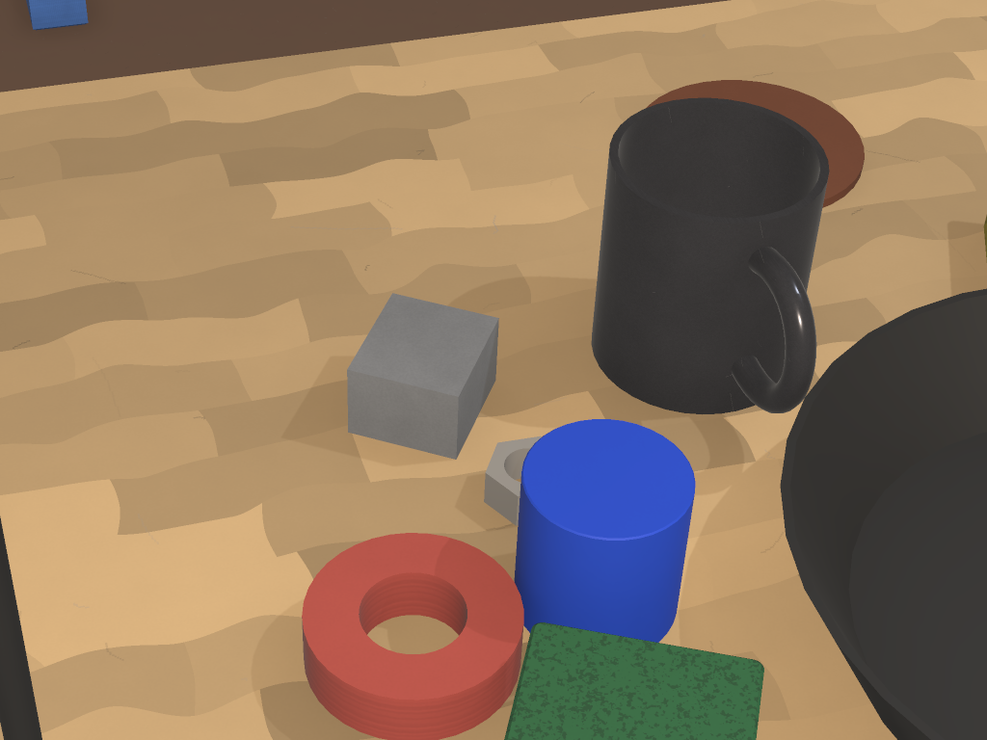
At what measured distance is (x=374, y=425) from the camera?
63.2 cm

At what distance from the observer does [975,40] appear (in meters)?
0.850

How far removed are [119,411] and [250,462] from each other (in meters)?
0.052

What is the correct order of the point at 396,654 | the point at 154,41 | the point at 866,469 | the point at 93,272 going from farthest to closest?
the point at 154,41 → the point at 93,272 → the point at 866,469 → the point at 396,654

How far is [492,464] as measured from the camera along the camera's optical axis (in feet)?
1.997

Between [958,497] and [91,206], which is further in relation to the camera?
[91,206]

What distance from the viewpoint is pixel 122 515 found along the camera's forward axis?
0.604 metres

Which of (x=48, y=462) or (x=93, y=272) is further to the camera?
(x=93, y=272)

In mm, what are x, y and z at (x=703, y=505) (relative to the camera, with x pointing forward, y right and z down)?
(618, 69, 45)

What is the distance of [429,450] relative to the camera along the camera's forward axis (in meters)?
0.631

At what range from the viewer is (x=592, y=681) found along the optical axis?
0.518 m

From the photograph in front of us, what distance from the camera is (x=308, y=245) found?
2.349 ft

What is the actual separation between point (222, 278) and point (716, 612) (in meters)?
0.233

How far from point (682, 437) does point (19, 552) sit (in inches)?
8.75

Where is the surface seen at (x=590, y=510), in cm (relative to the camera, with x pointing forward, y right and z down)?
(53.9, 2.8, 4.0)

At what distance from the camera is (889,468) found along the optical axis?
0.622 m

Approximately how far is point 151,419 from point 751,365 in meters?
0.204
